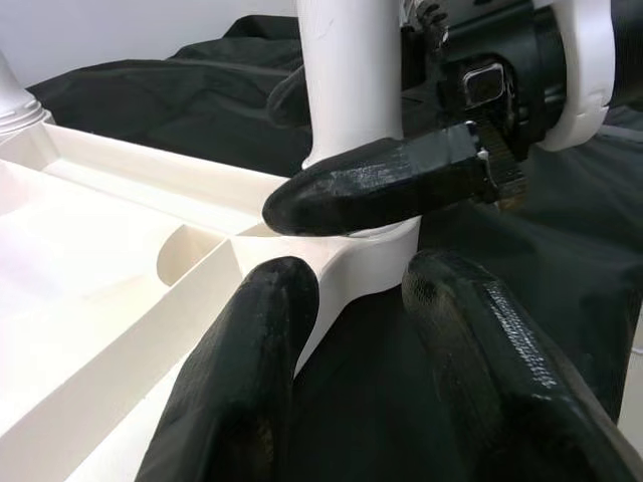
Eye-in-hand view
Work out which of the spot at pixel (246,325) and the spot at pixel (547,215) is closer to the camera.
the spot at pixel (246,325)
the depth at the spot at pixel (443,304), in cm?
7.5 cm
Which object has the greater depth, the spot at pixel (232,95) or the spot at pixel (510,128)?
the spot at pixel (232,95)
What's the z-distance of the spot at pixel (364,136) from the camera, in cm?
16.6 cm
